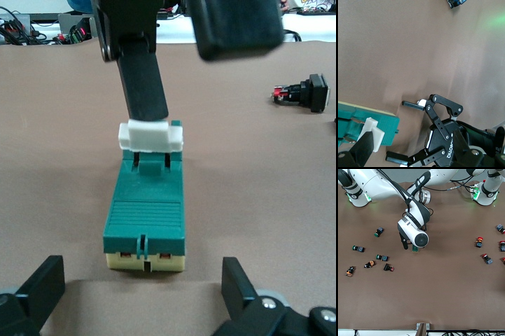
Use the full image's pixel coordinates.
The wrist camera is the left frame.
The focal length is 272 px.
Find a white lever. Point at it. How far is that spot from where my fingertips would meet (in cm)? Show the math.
Where the fingertips would meet: at (142, 273), depth ≈ 16.4 cm
White lever: at (150, 135), depth ≈ 17.1 cm
Ahead = object depth − fingertip depth = 17.1 − 16.4 = 0.7 cm
Right of the fingertips ≈ 0.5 cm
Down from the fingertips ≈ -8.5 cm
Distance = √(ahead² + right² + down²) = √(0.7² + 0.5² + (-8.5)²) = 8.5 cm
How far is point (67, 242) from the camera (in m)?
0.173
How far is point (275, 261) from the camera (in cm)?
16.1
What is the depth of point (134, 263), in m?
0.148
